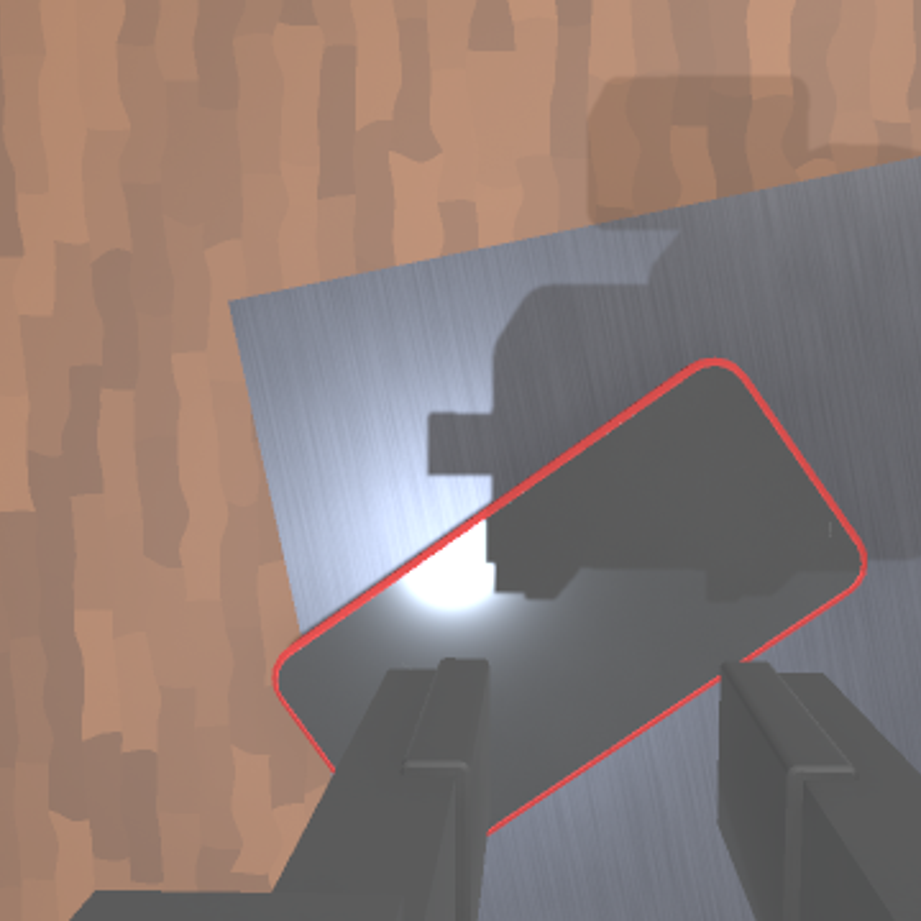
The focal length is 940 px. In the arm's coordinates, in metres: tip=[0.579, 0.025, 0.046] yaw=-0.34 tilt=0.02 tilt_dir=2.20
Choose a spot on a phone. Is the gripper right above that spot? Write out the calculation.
Phone: pixel (597, 587)
Spot straight below the gripper: (584, 608)
Error right in the image ≈ 0.003 m
Error up in the image ≈ 0.005 m
Image right, in the arm's axes = (cos(yaw), sin(yaw)) = (cos(-0.34), sin(-0.34)) = (0.943, -0.333)
Image up, in the arm's axes = (-sin(yaw), cos(yaw)) = (0.333, 0.943)
Move = error right × image right + error up × image up = 0.003 × (0.943, -0.333) + 0.005 × (0.333, 0.943) = (0.004, 0.004) m
Target = tip + move = (0.579, 0.025) + (0.004, 0.004) = (0.583, 0.029) m
Distance to move = √(0.004² + 0.004²) = 0.006 m
Lined up (within 0.02 m)? 0.006 < 0.02, so yes
